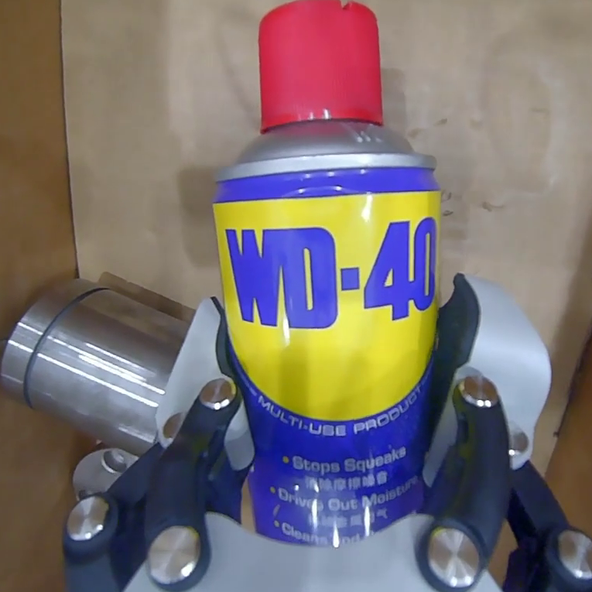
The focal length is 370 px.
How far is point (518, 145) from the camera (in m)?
0.129
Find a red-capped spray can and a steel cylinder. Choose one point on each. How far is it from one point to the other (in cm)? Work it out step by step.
Red-capped spray can: pixel (327, 247), depth: about 7.9 cm
Steel cylinder: pixel (86, 361), depth: about 12.4 cm
Offset in the image plane: about 8.6 cm
Depth offset = 12.4 - 7.9 = 4.5 cm
Distance = sqrt(offset in the image plane^2 + depth offset^2) = sqrt(8.6^2 + 4.5^2) = 9.7 cm
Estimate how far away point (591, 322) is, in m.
0.145
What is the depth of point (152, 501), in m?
0.068
